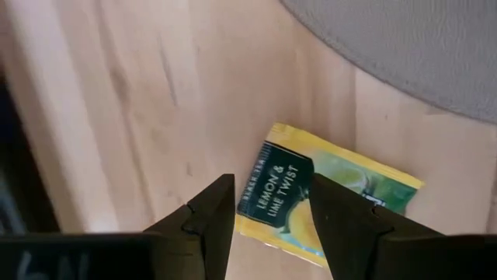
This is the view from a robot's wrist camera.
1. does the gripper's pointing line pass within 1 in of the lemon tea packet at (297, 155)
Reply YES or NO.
YES.
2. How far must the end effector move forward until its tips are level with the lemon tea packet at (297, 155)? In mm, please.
16 mm.
